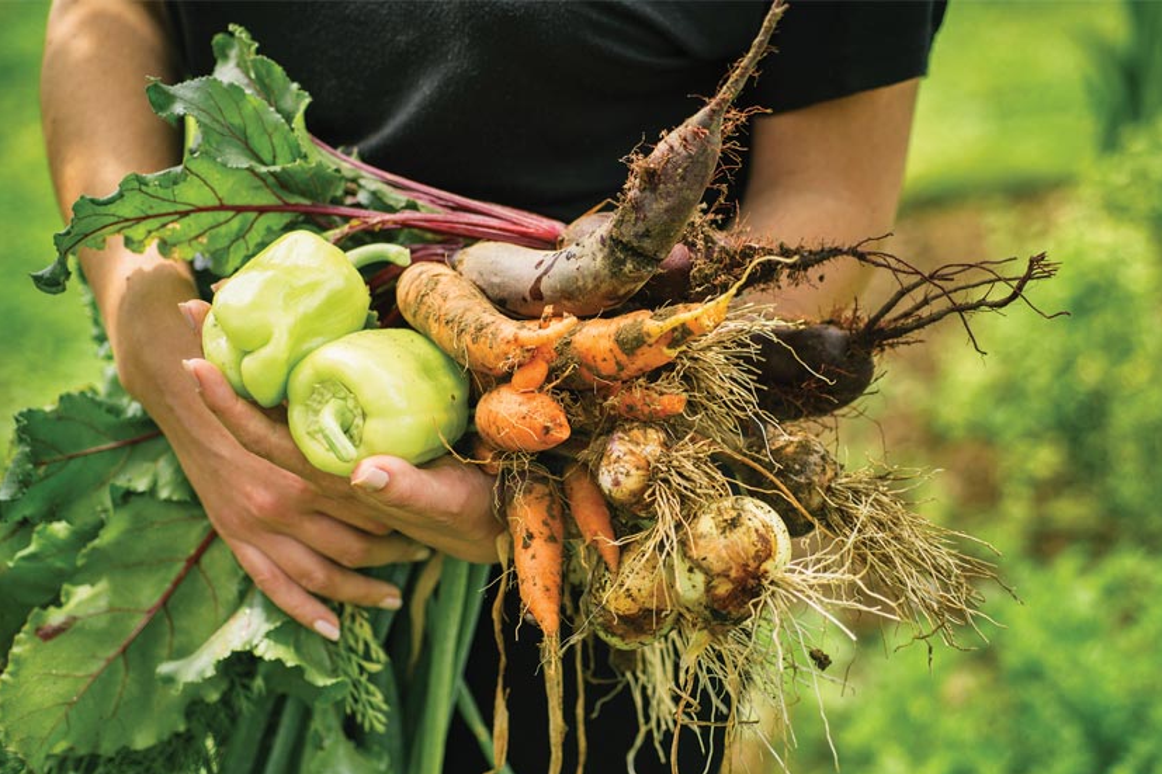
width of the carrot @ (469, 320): 3cm.
